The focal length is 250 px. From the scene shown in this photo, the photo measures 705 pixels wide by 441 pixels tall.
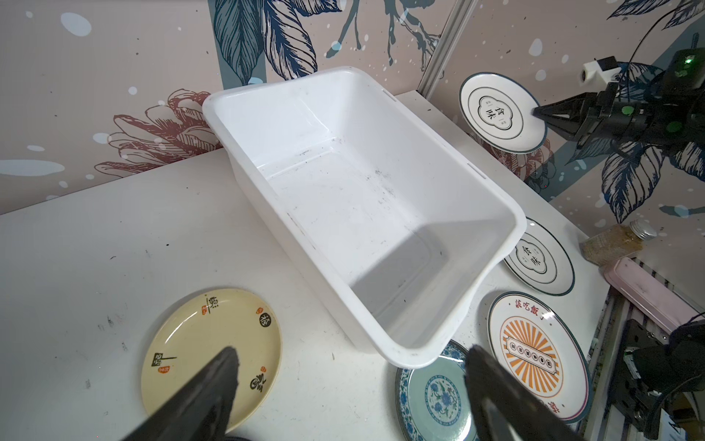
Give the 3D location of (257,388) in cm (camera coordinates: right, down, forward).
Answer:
(-11.4, 19.7, 30.1)

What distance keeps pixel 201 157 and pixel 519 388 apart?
542 millimetres

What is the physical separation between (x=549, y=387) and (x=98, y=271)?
0.68 metres

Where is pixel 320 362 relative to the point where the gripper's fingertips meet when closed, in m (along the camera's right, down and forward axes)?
(-0.040, 0.137, 0.243)

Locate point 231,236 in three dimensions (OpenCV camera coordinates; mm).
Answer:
(-193, 32, 403)

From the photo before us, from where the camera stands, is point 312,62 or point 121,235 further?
point 312,62

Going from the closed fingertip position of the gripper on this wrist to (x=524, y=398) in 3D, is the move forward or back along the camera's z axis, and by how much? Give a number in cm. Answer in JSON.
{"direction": "back", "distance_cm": 2.7}

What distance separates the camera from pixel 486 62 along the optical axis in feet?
2.29

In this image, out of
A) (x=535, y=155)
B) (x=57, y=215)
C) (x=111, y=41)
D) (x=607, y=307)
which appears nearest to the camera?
(x=111, y=41)

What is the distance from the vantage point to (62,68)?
0.993 ft

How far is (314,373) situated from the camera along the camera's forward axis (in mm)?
328

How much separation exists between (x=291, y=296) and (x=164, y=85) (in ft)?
1.19

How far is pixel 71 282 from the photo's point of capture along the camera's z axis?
0.32 metres

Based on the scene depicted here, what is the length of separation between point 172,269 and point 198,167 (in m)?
0.19

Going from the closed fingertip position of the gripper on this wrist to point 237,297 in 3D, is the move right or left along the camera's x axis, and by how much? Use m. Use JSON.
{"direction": "left", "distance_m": 0.158}

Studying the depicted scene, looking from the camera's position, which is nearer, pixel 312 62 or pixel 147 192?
pixel 147 192

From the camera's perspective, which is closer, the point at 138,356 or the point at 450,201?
the point at 138,356

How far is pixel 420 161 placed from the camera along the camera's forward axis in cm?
46.7

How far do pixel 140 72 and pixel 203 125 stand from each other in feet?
0.38

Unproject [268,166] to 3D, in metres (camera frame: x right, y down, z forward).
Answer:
(-0.159, -0.089, 0.484)

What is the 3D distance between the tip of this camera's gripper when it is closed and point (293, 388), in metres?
0.28

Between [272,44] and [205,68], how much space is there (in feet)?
0.41

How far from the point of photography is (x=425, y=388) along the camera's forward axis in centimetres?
34.7

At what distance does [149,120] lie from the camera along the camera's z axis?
40.1cm

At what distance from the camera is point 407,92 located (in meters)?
0.81

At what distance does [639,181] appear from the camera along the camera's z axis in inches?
22.13

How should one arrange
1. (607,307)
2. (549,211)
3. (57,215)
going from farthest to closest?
(549,211) → (607,307) → (57,215)
